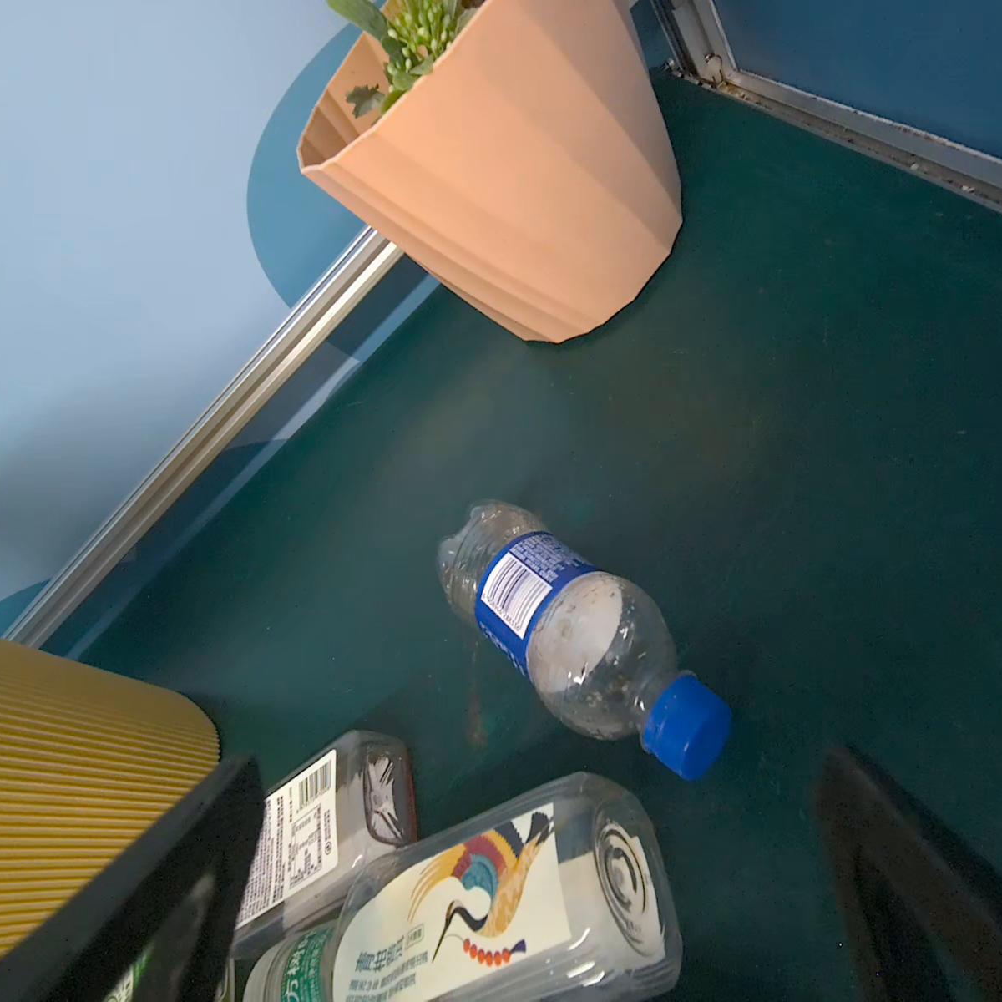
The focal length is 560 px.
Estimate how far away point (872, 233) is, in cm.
28.4
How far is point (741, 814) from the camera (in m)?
0.21
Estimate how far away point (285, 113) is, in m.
0.44
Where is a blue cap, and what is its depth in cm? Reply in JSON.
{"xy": [690, 718], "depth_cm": 19.7}
